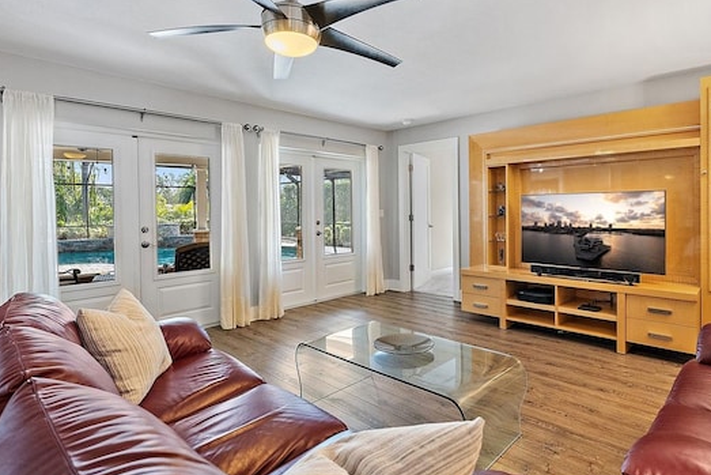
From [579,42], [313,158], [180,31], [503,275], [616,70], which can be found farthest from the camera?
[313,158]

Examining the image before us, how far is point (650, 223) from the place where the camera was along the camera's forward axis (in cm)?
336

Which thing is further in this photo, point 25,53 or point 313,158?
point 313,158

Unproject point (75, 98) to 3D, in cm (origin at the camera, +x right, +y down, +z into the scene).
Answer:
(-234, -118, 344)

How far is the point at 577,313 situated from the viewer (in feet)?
11.6

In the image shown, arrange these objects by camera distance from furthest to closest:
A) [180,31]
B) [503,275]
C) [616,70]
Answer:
[503,275] > [616,70] > [180,31]

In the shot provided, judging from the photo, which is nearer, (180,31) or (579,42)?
(180,31)

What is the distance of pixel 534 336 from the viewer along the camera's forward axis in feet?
12.3

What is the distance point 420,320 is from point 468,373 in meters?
2.31

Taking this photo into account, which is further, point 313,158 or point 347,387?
point 313,158

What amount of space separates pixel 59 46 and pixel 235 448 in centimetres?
322

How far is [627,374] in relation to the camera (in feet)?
9.32

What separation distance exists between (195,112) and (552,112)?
12.6ft

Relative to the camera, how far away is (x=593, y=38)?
267 centimetres

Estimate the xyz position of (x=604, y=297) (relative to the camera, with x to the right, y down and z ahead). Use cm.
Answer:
(240, 57, 368)

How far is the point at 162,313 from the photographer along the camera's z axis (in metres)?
4.15

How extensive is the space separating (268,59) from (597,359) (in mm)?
3611

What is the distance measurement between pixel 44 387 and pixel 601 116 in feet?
14.5

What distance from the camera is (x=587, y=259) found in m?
3.67

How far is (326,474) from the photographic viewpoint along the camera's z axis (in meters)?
0.70

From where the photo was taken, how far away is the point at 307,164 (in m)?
5.29

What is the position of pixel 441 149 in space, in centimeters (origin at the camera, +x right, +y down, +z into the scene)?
(120, -124, 537)

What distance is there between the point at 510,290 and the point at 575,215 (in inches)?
39.4
